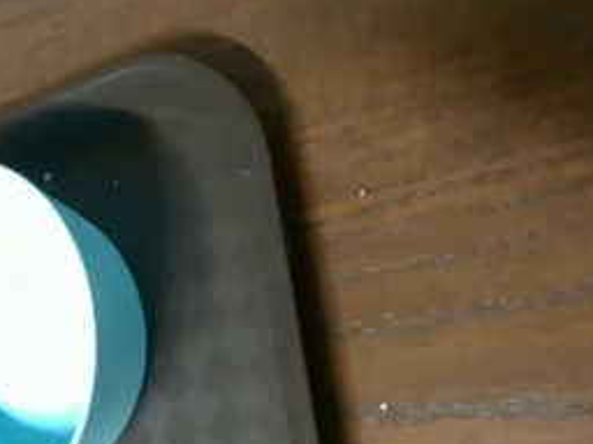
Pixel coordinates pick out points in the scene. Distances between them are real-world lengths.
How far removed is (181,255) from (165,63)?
64mm

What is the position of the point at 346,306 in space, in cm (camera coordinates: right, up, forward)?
(1.4, -2.5, 22.8)

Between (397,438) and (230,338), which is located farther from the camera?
(230,338)

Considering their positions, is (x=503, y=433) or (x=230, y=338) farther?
(x=230, y=338)

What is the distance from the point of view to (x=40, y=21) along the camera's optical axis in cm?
29.1

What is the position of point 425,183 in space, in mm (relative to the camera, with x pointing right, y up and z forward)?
(35, 10, 224)

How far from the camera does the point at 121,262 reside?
25.1 centimetres

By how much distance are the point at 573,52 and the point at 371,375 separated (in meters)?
0.102

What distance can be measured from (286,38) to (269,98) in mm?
20

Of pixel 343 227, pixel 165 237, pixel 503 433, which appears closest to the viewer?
pixel 503 433

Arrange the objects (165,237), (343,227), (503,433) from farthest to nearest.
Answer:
(165,237), (343,227), (503,433)

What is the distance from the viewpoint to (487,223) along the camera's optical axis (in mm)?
217

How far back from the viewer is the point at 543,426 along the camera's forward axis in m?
0.204

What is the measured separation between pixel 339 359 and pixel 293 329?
0.053ft

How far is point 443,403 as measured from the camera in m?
0.213

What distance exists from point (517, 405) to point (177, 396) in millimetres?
104

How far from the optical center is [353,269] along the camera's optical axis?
0.750 ft

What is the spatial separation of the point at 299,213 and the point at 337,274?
2.3cm

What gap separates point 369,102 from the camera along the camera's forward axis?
234mm

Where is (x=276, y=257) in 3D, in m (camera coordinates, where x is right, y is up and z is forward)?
(-0.007, -0.011, 0.233)

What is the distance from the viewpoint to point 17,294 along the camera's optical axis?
27.1cm

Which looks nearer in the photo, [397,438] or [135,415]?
[397,438]

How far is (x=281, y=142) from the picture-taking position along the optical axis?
0.800 feet
